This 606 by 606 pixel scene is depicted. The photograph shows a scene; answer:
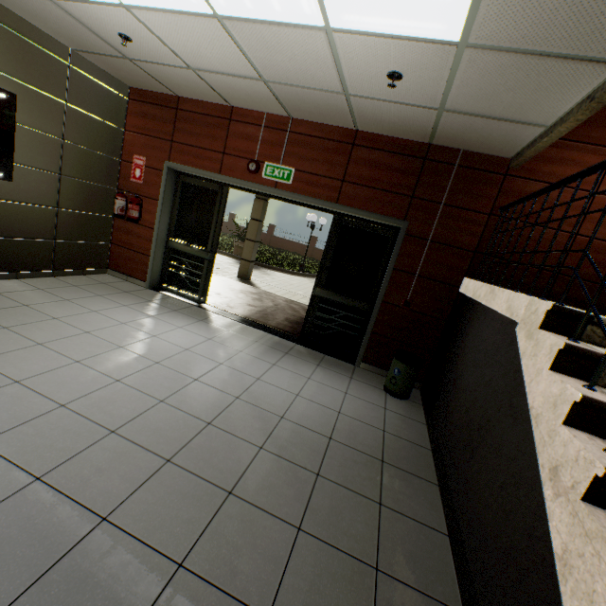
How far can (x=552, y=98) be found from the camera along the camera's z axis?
2434 millimetres

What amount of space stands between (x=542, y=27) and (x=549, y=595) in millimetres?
2988

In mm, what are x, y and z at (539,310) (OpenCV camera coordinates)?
(1538, 46, 1973)

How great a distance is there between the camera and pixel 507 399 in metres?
2.19

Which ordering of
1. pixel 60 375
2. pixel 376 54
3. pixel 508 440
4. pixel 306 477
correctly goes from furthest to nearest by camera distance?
pixel 60 375 → pixel 376 54 → pixel 306 477 → pixel 508 440

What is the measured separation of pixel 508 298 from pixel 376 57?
229cm

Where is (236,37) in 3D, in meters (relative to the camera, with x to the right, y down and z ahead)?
(-0.62, -2.46, 2.80)

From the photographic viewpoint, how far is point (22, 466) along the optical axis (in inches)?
71.7

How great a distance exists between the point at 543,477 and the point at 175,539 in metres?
1.91

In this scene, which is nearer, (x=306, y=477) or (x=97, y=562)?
(x=97, y=562)

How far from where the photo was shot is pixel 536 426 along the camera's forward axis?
1.61 m

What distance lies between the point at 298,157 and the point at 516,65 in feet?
9.45

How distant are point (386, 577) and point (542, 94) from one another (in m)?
3.61

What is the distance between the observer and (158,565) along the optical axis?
1.52m

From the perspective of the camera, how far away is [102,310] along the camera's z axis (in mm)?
4230

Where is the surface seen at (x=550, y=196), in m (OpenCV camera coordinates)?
(3.06, -1.31, 3.74)

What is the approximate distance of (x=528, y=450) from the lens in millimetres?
1775

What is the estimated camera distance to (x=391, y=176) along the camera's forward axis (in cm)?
421

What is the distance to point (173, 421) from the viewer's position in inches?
99.0

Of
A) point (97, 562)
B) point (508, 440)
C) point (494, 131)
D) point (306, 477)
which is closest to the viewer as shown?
point (97, 562)

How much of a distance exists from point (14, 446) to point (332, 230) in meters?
4.22

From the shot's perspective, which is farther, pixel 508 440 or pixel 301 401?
pixel 301 401
